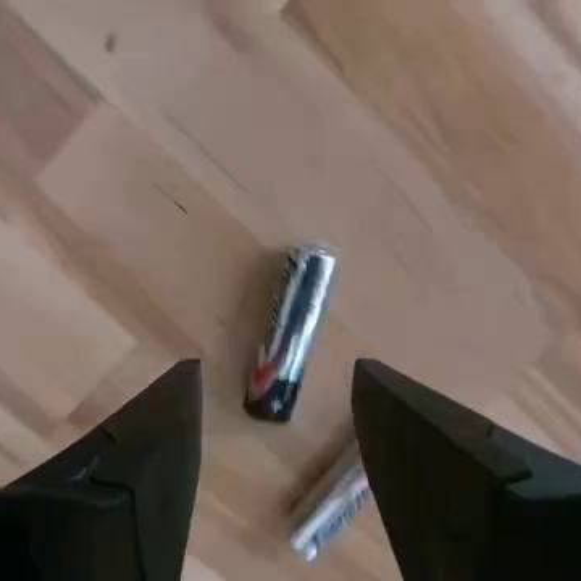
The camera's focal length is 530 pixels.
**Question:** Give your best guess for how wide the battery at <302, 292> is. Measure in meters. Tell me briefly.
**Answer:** I'd put it at 0.012 m.

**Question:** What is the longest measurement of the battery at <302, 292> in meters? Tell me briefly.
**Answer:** close to 0.050 m

